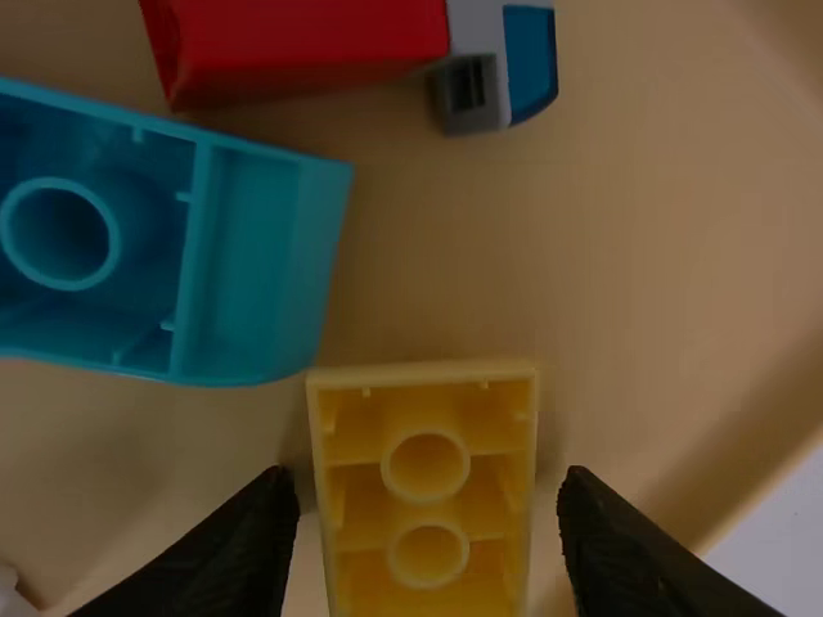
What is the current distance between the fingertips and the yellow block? About 0.8 inches
